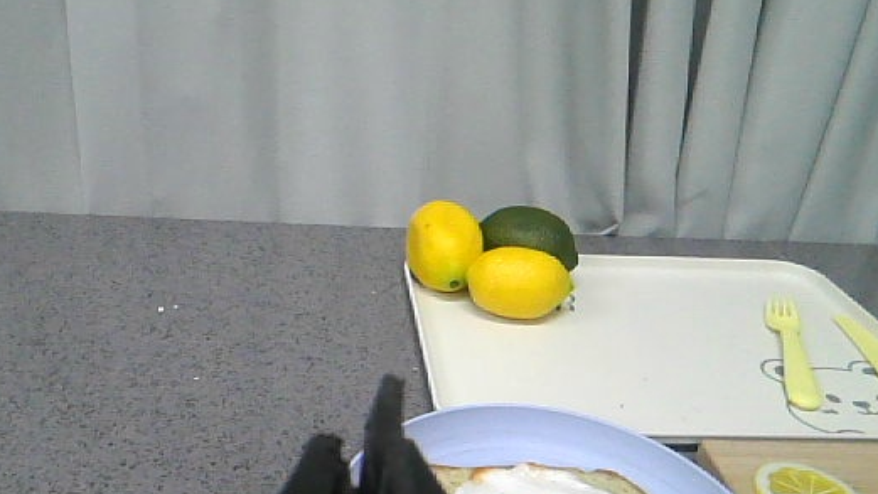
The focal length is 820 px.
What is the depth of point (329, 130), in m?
0.77
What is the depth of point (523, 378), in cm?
60.1
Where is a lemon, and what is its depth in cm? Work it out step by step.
Pixel: (516, 282)
Endpoints: (469, 282), (572, 282)
Apparent size = 572 - 469 = 103 px
Physical size ~ 8.1 cm
Depth = focal length * physical size / apparent size = 820 * 8.1 / 103 = 64.5 cm
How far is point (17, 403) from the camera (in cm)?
53.1
